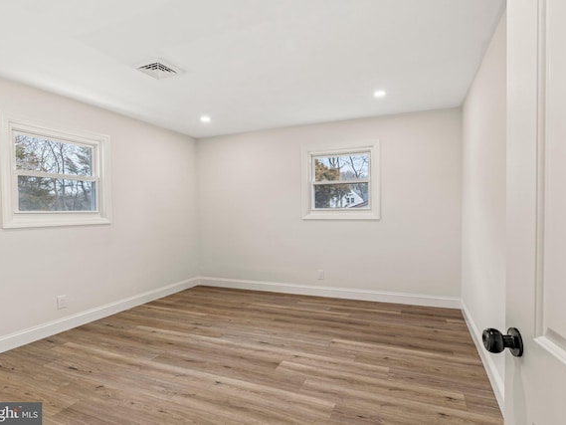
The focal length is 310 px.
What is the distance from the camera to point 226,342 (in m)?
2.92

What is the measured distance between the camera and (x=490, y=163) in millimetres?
2181

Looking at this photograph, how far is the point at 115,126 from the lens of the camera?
3883 millimetres

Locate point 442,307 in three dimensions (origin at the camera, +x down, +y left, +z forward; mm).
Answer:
(1176, -1984, 3775)

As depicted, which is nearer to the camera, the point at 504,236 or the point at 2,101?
the point at 504,236

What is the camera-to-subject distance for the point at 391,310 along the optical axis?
3.75m

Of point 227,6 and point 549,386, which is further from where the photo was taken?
point 227,6

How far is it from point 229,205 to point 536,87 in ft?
15.2

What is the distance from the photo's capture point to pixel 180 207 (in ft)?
16.1

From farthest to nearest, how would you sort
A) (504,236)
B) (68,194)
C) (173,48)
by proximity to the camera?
(68,194) → (173,48) → (504,236)

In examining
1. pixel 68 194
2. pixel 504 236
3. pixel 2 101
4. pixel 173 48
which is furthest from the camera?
pixel 68 194

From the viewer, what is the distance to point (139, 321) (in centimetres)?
352

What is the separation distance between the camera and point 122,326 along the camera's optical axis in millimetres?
3371

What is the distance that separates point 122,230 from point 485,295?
397 centimetres

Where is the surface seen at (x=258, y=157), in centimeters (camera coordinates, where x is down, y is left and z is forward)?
(-85, 38, 480)

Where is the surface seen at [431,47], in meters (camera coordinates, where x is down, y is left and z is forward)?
(-1.25, -1.13, 2.31)

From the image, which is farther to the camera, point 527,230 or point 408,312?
point 408,312

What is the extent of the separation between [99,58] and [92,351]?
2489 millimetres

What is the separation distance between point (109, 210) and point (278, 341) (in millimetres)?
2554

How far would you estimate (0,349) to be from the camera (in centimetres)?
278

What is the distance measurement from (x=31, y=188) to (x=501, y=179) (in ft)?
13.4

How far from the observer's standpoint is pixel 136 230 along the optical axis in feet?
13.6

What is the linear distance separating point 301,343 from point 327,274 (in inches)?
63.7
